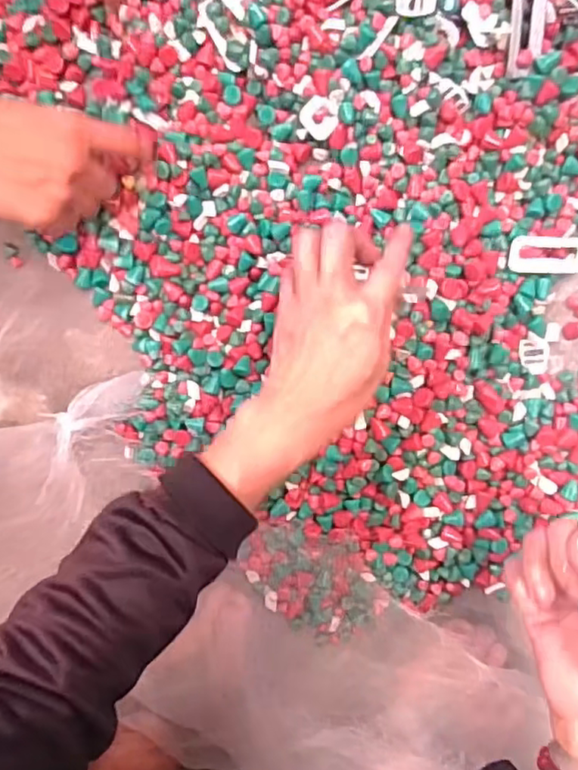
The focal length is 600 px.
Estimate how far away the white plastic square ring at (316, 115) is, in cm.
46.3
